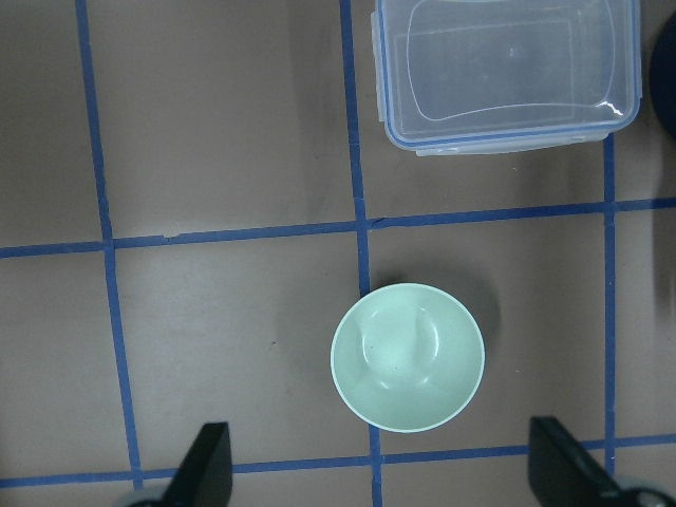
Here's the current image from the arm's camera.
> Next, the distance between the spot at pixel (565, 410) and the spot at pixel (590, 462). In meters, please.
Looks like 0.419 m.
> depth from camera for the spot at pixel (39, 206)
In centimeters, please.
Maybe 46.6 cm.
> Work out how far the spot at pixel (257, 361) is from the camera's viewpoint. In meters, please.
Around 0.485 m.
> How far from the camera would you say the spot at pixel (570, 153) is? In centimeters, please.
Estimated at 45.9 cm.
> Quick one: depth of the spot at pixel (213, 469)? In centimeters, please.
Depth: 12.7 cm.
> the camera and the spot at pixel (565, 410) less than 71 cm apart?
yes
